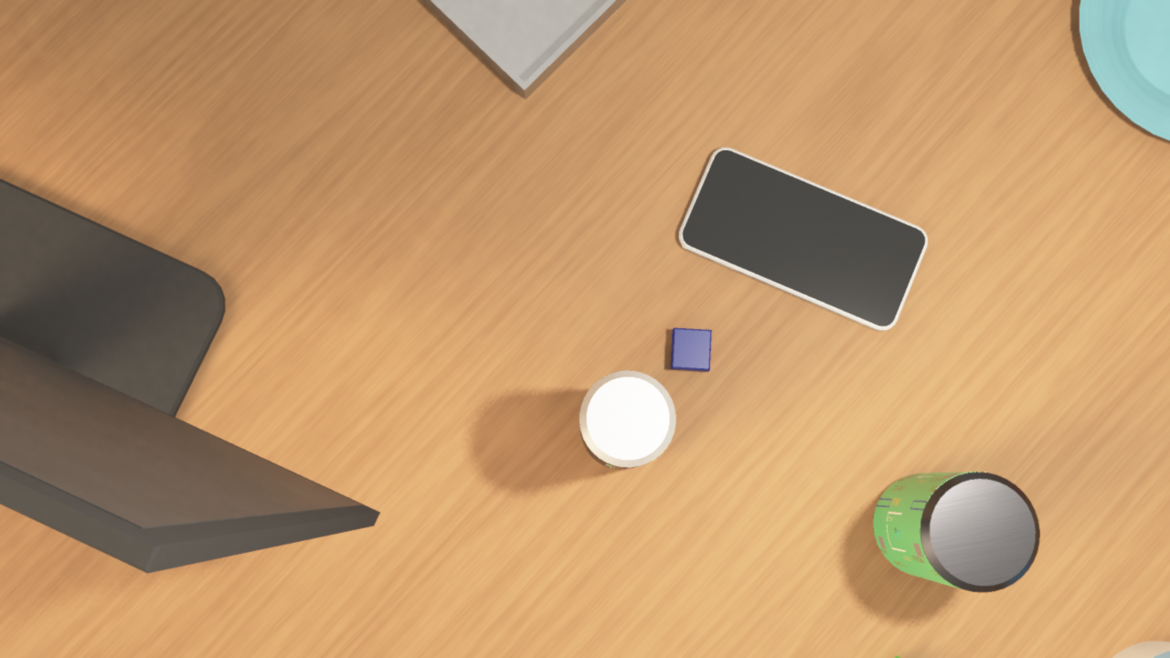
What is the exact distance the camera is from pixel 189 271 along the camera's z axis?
2.666ft

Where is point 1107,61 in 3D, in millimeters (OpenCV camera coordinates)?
(347, -178, 826)

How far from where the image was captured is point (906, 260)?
2.674 feet

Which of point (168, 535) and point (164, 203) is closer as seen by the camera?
point (168, 535)

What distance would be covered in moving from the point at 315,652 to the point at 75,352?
0.818 ft

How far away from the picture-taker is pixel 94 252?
2.671 ft

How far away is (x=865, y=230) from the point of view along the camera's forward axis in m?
0.82

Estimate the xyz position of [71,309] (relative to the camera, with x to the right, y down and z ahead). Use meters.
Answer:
(-0.335, -0.013, 0.810)

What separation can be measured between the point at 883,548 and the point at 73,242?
560mm

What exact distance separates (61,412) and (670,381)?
423 millimetres

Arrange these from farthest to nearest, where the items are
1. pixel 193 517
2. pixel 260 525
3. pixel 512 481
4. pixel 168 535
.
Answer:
pixel 512 481 > pixel 260 525 > pixel 193 517 > pixel 168 535

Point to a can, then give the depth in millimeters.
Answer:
(958, 529), 681 millimeters

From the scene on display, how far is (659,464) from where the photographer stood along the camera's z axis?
0.81 meters

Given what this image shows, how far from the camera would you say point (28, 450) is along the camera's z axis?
365 mm

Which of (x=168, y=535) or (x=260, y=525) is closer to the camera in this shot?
(x=168, y=535)

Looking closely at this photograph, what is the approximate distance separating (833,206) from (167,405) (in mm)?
453

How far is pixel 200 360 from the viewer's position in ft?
2.65

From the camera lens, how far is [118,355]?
2.644 feet
